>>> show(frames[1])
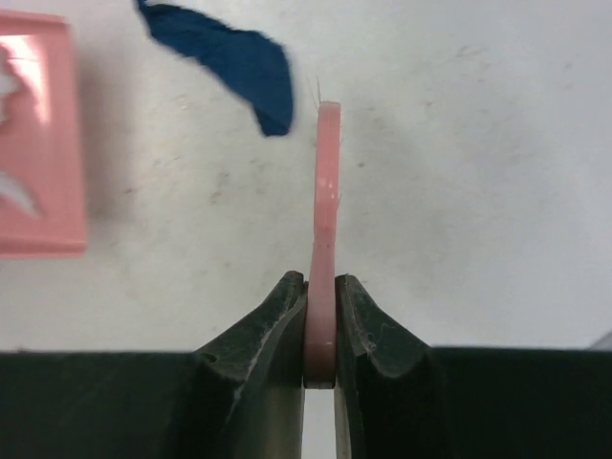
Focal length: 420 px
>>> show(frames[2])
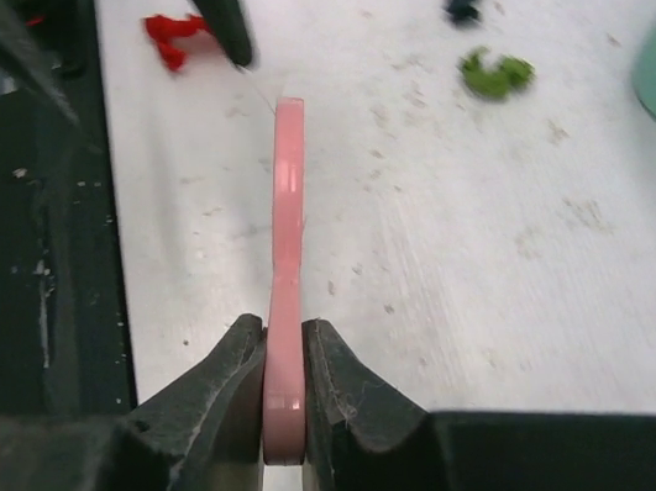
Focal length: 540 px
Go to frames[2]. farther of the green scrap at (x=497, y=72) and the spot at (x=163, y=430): the green scrap at (x=497, y=72)
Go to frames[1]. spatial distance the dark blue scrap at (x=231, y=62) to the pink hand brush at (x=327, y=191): 19 cm
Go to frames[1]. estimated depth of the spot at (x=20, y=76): 25 cm
